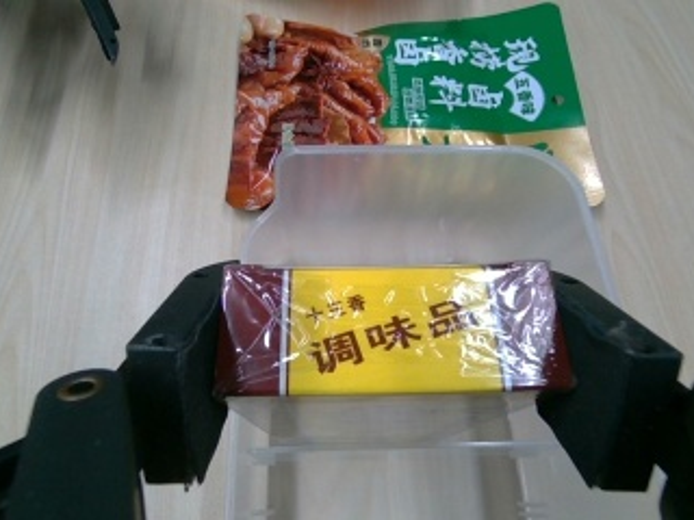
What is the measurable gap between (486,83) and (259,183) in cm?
17.3

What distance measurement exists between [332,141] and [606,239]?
17.9cm

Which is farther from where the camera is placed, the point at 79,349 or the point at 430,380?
the point at 79,349

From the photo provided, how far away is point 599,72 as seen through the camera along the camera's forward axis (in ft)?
1.15

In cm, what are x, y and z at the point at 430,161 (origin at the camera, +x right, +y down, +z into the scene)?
(3.6, -4.3, 20.5)

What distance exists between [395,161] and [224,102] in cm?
17.0

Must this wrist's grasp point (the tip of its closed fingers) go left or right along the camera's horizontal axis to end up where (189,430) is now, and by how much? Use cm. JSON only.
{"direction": "left", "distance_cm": 2.7}

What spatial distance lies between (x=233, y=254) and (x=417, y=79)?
173mm

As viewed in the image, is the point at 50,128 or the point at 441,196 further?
the point at 50,128

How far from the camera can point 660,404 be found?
0.213 feet

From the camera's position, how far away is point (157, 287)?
265 mm

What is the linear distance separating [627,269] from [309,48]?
252mm

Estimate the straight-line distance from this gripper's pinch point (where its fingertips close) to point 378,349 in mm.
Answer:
43

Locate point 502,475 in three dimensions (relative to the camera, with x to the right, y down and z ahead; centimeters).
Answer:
(7.7, 10.8, 23.7)

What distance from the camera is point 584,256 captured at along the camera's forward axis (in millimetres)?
190

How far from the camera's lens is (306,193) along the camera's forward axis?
22.1 cm

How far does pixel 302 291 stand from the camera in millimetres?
74

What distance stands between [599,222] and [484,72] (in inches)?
5.05

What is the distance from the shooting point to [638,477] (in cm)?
6.9

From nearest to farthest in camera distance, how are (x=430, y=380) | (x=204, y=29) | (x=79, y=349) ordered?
(x=430, y=380) → (x=79, y=349) → (x=204, y=29)

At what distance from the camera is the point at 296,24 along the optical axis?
34.7cm

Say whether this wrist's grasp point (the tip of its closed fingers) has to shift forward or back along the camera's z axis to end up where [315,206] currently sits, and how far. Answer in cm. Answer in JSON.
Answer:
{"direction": "forward", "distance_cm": 11.7}

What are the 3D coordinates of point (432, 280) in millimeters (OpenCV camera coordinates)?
(14, 3, 76)

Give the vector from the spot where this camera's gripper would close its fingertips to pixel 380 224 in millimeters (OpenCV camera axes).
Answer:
(12, -25, 134)

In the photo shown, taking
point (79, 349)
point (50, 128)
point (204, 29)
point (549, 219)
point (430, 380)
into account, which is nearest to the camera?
point (430, 380)

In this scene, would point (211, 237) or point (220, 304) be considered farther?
point (211, 237)

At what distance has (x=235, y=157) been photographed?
297 mm
